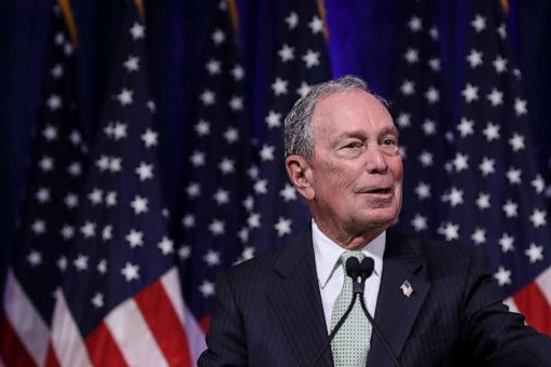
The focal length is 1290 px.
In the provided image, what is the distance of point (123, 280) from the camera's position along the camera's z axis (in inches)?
211

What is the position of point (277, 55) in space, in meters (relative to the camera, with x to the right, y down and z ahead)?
(0.01, -0.55, 5.54)

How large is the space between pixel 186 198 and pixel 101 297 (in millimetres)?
680

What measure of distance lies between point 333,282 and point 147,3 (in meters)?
3.65

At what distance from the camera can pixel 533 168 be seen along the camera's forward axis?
17.4 ft

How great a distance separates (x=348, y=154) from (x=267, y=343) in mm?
422

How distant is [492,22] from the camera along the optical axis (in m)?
5.44

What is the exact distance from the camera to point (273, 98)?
5.48 meters

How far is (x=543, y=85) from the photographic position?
19.5 ft

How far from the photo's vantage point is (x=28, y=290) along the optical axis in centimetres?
582

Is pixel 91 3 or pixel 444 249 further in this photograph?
pixel 91 3

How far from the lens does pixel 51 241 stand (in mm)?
5839

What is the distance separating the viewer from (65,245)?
5858 mm

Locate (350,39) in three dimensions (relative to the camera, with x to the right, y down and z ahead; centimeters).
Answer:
(35, -67, 599)

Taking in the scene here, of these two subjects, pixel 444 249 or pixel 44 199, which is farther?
pixel 44 199

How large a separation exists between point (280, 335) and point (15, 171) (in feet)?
12.4

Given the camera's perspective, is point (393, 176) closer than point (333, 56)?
Yes

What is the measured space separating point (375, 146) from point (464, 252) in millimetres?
303

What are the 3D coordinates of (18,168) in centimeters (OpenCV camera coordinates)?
(-119, -7, 612)

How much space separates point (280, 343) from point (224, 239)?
325 centimetres

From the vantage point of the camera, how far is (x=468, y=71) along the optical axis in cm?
544
